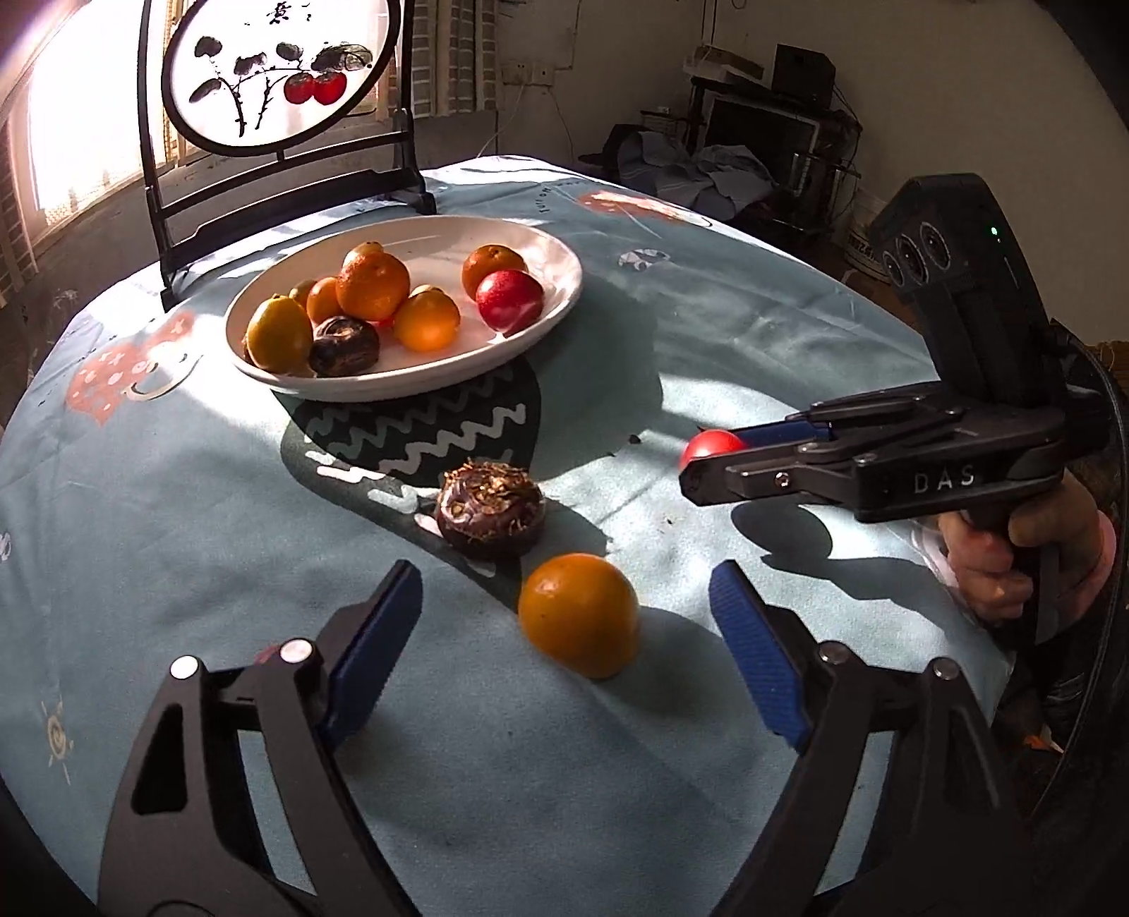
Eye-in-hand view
Input: With the gripper opened to 1 inch, will the dark brown fruit near (492, 507) fit between the fingers? Answer yes or no.
Output: no
Input: What depth would a depth sensor at the camera report for the orange fruit near (578, 609)? Round it. Say it as you would aloud.
Output: five inches
Input: Of the white oval plate near (432, 246) and the small red fruit near (511, 300), which has the smaller depth?
Output: the small red fruit
Input: How far does the camera sit from the dark brown fruit near (492, 507)? Round it. Say it as you would aloud.
Output: six inches
